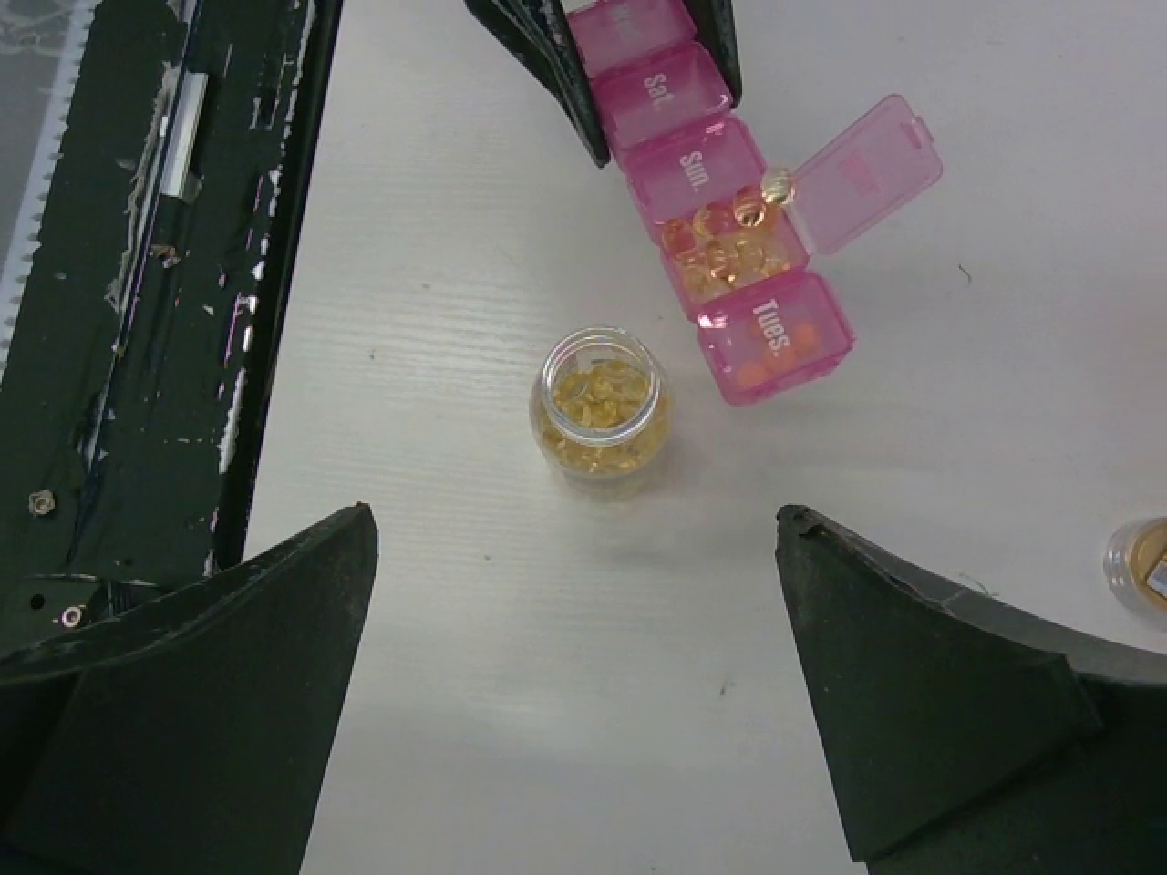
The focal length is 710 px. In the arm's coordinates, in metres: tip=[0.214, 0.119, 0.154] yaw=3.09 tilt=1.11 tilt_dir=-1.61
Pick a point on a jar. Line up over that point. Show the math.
Jar: at (602, 400)
Spot straight below the gripper: (589, 560)
Error right in the picture ≈ 0.006 m
Error up in the picture ≈ 0.045 m
Picture right, in the arm's axes = (cos(yaw), sin(yaw)) = (cos(3.09), sin(3.09)) = (-0.999, 0.052)
Picture up, in the arm's axes = (-sin(yaw), cos(yaw)) = (-0.052, -0.999)
Move = error right · picture right + error up · picture up = 0.006 · (-0.999, 0.052) + 0.045 · (-0.052, -0.999) = (-0.008, -0.045) m
Goal = tip + move = (0.214, 0.119) + (-0.008, -0.045) = (0.206, 0.074) m
Length of the move = √((-0.008)² + (-0.045)²) = 0.046 m
Lined up before the move (within 0.02 m)? 0.046 ≥ 0.02, so no
